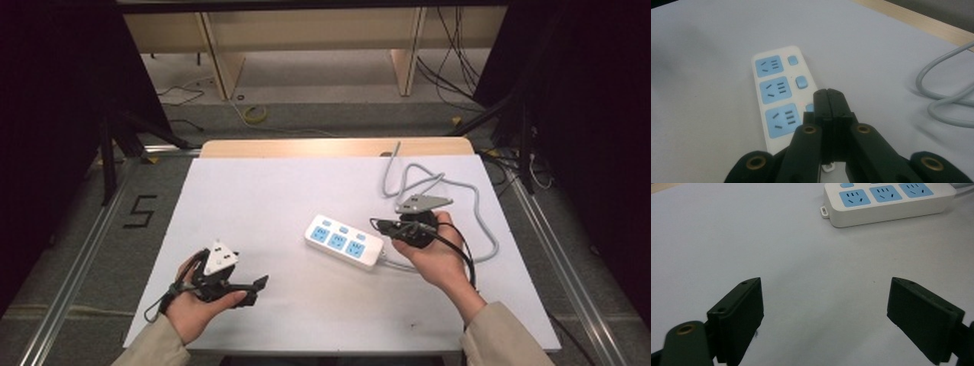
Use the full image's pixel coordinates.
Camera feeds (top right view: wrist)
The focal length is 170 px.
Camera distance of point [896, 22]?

About 32.2 cm.

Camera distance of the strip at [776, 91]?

About 19.7 cm.

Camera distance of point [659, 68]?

About 26.2 cm.

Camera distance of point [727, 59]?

About 27.2 cm.

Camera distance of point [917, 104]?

About 21.7 cm.

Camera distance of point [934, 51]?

About 27.4 cm.

